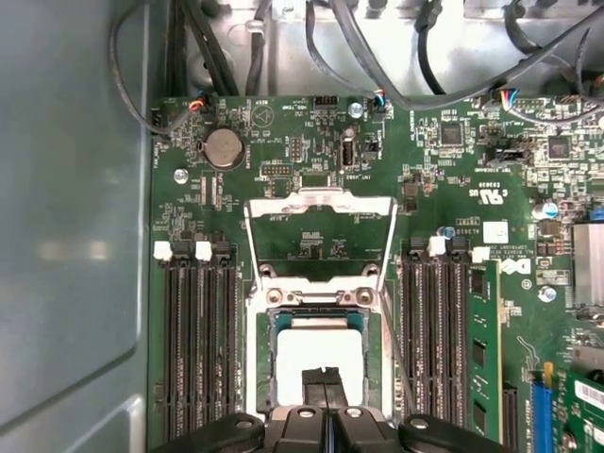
- Say the depth of the socket at (x=375, y=298).
[1] 41.2cm
[2] 88.1cm
[3] 19.2cm
[4] 188.7cm
- [3] 19.2cm
- From where this photo was taken, how far away is the point at (x=427, y=285)?
[1] 19.4cm
[2] 139.9cm
[3] 72.4cm
[4] 37.5cm
- [1] 19.4cm
- How far from the camera would you say the point at (x=42, y=274) is?
[1] 6.6cm
[2] 12.3cm
- [2] 12.3cm
- Let me know the depth of the point at (x=427, y=232).
[1] 19.9cm
[2] 28.3cm
- [1] 19.9cm
- What depth does the camera see the point at (x=313, y=94) at?
[1] 12.7cm
[2] 7.4cm
[3] 21.8cm
[4] 4.3cm
- [3] 21.8cm
- Distance of the point at (x=249, y=125) from the lens?
[1] 13.5cm
[2] 20.4cm
[3] 30.7cm
- [2] 20.4cm
- How far off is the point at (x=529, y=126) from whoever took this picture?
[1] 43.2cm
[2] 20.1cm
[3] 9.4cm
[4] 93.0cm
- [2] 20.1cm
